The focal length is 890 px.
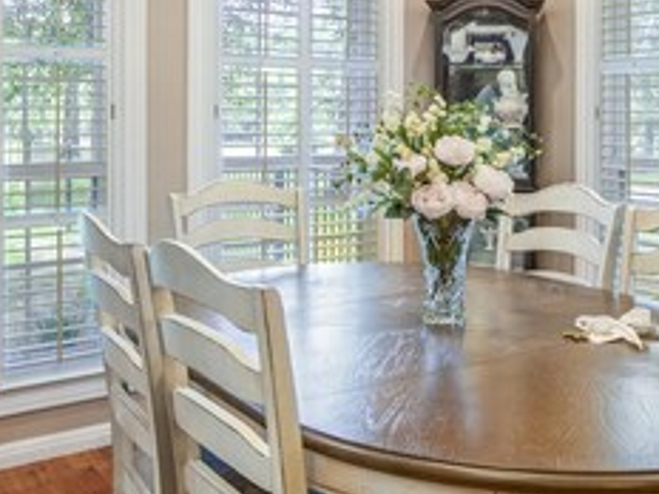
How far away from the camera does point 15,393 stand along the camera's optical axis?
136 inches

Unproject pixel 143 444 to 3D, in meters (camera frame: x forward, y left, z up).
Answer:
(2.00, 0.38, -0.41)

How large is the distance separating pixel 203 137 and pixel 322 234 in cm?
71

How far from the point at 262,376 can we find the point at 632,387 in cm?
71

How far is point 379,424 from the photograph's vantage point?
149 centimetres

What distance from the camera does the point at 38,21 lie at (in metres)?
3.30

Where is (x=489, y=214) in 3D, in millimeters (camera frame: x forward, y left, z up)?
(2078, -383, 80)

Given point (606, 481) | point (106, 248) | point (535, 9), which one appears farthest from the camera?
point (535, 9)

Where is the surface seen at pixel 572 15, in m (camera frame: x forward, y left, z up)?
(3.97, -1.14, 1.08)

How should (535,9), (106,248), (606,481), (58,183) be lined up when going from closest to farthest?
1. (606,481)
2. (106,248)
3. (58,183)
4. (535,9)

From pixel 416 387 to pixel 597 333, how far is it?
511 millimetres

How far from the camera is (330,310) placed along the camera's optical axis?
229cm

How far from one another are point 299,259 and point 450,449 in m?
1.80

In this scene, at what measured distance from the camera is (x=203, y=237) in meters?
2.90

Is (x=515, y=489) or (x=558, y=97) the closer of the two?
(x=515, y=489)

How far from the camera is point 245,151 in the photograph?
3.78m

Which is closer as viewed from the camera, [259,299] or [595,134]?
[259,299]

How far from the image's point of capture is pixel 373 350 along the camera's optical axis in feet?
6.28

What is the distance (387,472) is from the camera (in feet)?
4.56

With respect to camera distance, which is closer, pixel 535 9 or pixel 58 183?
pixel 58 183

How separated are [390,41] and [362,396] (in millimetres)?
2751

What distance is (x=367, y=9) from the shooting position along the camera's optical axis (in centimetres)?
403

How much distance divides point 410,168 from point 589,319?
539 mm
